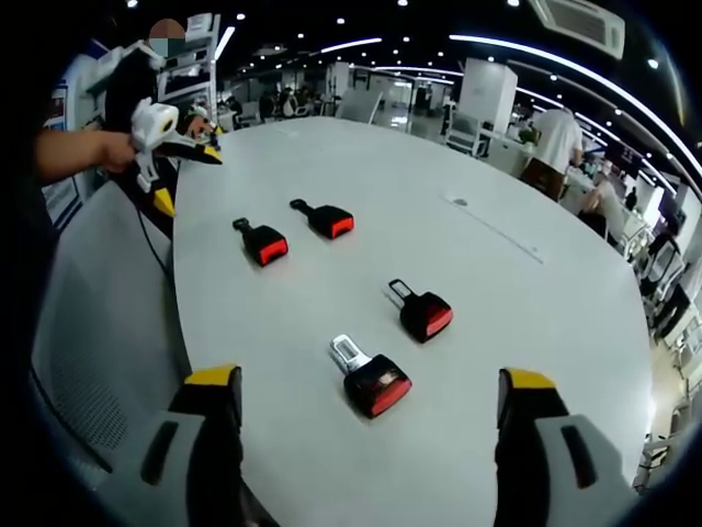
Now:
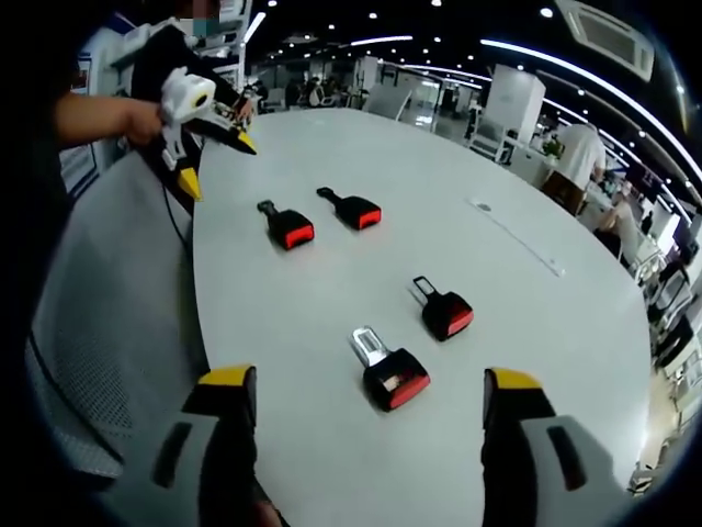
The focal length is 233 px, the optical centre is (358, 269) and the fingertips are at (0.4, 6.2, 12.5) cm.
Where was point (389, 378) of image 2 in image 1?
[369, 385]
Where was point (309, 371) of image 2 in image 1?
[291, 382]
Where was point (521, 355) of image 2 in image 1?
[507, 348]
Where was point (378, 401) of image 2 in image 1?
[361, 408]
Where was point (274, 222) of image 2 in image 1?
[249, 238]
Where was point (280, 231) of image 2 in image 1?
[254, 247]
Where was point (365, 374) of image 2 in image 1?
[346, 382]
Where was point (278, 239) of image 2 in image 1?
[253, 256]
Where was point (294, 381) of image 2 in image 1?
[277, 392]
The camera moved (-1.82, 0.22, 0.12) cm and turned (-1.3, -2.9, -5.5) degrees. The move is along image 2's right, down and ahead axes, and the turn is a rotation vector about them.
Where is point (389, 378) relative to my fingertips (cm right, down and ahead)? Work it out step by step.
Same point in image 1: (369, 385)
Lens distortion: too large to triangulate
Depth ≈ 18.2 cm
Right of the camera ≈ 2.6 cm
Down from the camera ≈ 9.3 cm
From the fingertips = (right, down, depth) - fingertips = (2.6, 9.3, 18.2) - (0.4, 6.2, 12.5) = (2.2, 3.1, 5.7) cm
Between the fingers? no
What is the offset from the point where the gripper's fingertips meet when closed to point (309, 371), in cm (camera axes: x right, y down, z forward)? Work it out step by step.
Same point in image 1: (291, 382)
Lens distortion: too large to triangulate
Depth ≈ 20.5 cm
Right of the camera ≈ -4.7 cm
Down from the camera ≈ 9.8 cm
From the fingertips = (right, down, depth) - fingertips = (-4.7, 9.8, 20.5) - (0.4, 6.2, 12.5) = (-5.1, 3.6, 8.0) cm
Between the fingers? no
